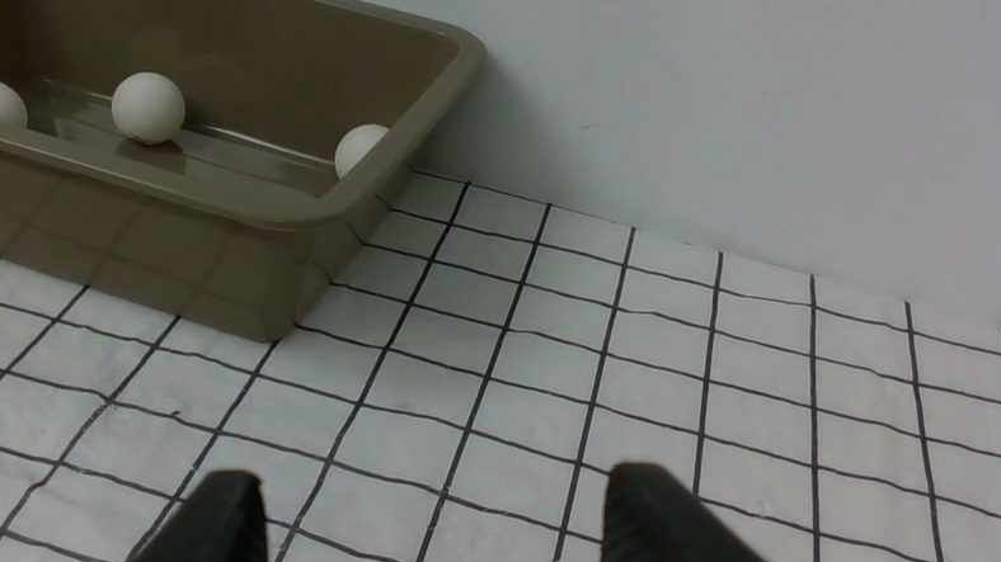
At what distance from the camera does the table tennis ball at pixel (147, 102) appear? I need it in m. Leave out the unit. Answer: 0.600
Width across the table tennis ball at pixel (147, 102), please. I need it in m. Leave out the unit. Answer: 0.038
